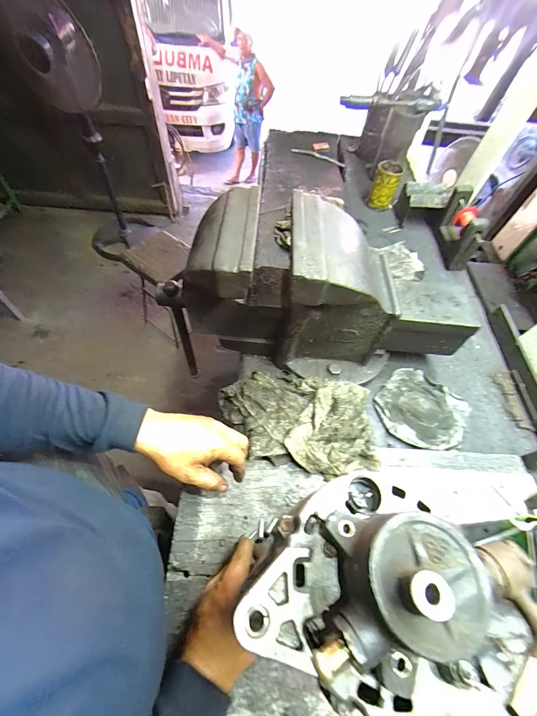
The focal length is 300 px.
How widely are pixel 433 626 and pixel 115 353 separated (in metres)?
1.683

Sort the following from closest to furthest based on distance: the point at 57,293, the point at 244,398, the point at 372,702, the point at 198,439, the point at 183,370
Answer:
1. the point at 372,702
2. the point at 198,439
3. the point at 244,398
4. the point at 183,370
5. the point at 57,293

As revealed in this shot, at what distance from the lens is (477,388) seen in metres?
0.643

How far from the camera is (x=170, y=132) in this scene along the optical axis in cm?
221.3

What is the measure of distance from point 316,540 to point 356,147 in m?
1.300

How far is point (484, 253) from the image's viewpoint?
4.302ft

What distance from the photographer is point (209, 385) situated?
1532 mm

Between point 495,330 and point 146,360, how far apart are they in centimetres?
143.0

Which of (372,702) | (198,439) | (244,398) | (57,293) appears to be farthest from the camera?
(57,293)

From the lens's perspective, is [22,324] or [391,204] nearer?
[391,204]

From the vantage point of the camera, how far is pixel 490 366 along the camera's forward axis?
2.175 ft

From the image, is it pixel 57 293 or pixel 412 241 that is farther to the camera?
pixel 57 293

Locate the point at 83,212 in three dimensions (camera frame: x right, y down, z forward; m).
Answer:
(-1.240, -0.974, 2.007)

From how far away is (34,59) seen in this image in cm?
111.6

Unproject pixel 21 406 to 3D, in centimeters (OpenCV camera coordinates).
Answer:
(-26.2, 5.1, 31.7)

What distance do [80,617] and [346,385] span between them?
1.353 feet

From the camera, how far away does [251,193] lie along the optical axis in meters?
0.456

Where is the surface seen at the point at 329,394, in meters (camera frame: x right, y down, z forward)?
(0.100, 0.059, 0.492)

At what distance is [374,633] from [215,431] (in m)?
0.266

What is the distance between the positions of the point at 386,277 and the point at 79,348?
158.2 centimetres

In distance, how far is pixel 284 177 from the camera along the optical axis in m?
1.054

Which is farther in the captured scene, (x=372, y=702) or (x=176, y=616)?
(x=176, y=616)

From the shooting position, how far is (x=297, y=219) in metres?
0.438
